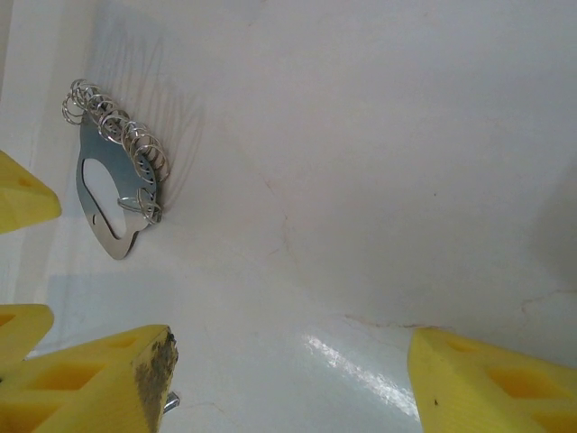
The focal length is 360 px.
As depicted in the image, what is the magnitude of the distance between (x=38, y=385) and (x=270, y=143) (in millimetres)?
115

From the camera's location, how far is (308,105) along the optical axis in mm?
141

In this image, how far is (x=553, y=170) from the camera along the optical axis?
0.09 m

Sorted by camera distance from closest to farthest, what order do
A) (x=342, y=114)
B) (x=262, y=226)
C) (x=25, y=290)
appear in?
(x=342, y=114)
(x=262, y=226)
(x=25, y=290)

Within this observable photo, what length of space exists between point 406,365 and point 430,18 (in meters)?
0.11

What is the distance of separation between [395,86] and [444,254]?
2.25 inches

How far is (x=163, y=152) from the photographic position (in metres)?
0.21

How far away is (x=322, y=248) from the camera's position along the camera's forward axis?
133mm

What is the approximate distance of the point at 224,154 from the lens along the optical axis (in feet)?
0.57

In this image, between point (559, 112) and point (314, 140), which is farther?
point (314, 140)

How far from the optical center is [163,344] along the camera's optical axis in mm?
87

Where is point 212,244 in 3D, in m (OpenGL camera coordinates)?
(-0.037, -0.014, -0.175)

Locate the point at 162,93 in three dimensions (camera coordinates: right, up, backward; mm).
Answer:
(-76, 75, -215)

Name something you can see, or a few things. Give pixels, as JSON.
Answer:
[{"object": "keyring", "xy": [110, 193]}]

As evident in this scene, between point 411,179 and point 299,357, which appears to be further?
point 299,357

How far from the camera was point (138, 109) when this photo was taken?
0.767 ft

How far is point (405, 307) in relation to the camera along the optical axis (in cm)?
11.1

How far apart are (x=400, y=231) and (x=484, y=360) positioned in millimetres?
48
